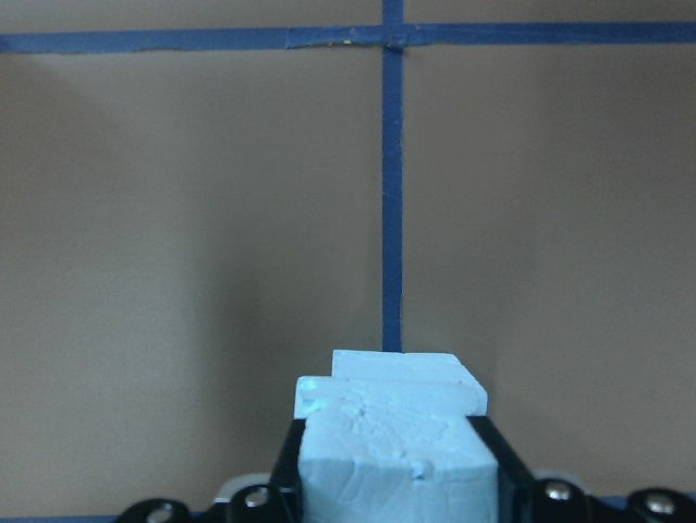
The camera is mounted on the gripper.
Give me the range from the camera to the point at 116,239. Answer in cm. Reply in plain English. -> The point at 116,239 has a depth from the camera of 25.7cm.
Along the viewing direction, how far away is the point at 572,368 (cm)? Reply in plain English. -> From where the picture was taken, the point at 572,368 is about 26.4cm away.
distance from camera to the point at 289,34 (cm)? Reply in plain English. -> From the look of it, the point at 289,34 is 23.7cm from the camera.
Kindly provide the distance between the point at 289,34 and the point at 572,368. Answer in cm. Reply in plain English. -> The vector from the point at 289,34 to the point at 572,368 has a length of 21.9cm.
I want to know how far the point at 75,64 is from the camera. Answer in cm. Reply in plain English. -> In camera coordinates, the point at 75,64 has a depth of 24.3cm.
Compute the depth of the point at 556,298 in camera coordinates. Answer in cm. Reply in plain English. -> From where the picture was taken, the point at 556,298 is about 25.7cm away.
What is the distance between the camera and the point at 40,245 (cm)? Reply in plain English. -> The distance between the lens and the point at 40,245 is 25.9cm.
